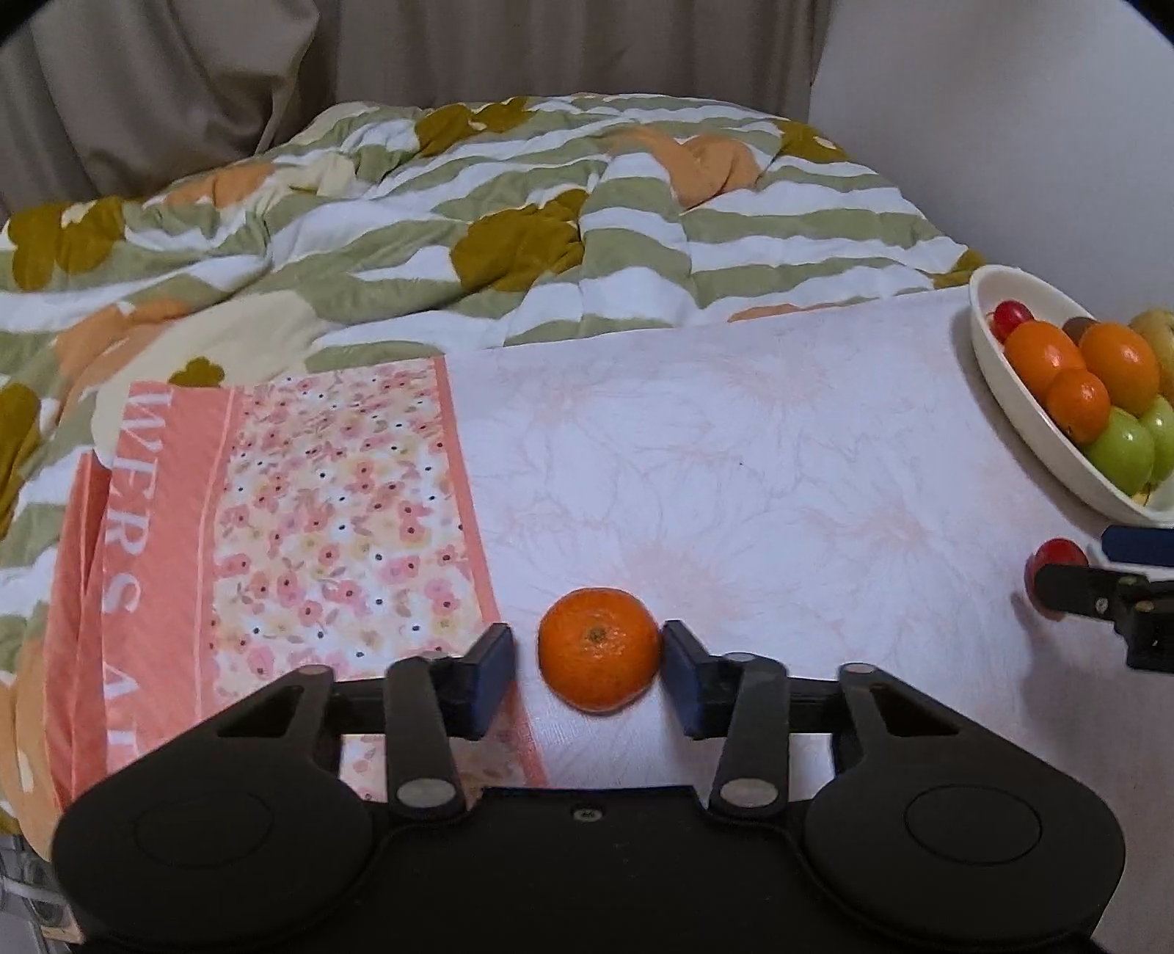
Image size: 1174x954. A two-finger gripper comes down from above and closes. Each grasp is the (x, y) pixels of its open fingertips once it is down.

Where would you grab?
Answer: [[503, 645], [682, 670]]

